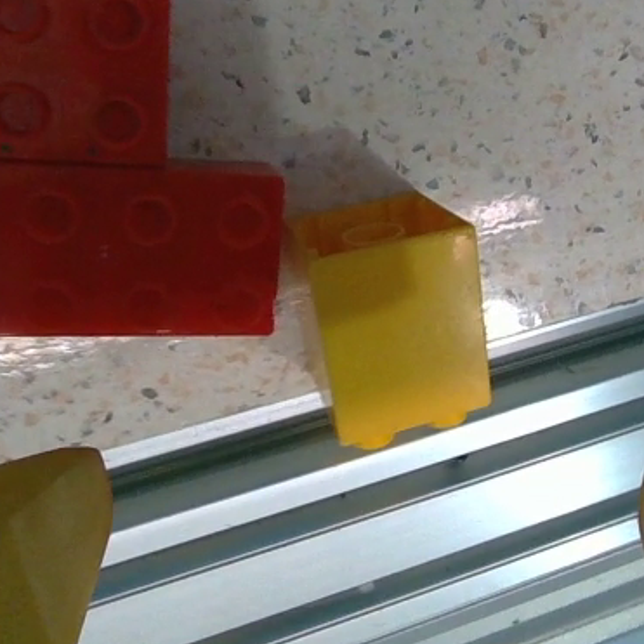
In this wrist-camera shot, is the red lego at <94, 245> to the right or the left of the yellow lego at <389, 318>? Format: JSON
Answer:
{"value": "left"}
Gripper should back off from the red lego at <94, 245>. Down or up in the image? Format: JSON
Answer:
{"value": "down"}
